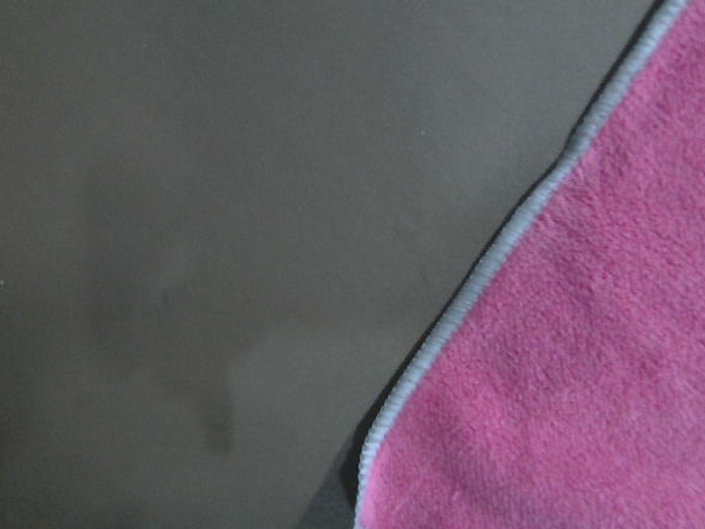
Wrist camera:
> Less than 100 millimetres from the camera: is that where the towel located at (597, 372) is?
no
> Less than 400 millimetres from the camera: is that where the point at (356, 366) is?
yes
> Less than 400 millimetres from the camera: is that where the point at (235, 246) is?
yes
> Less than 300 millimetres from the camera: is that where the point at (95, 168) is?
yes
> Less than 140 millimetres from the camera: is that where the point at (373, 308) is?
no
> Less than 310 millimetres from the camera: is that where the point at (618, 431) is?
yes
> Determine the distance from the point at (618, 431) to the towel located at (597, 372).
21 millimetres
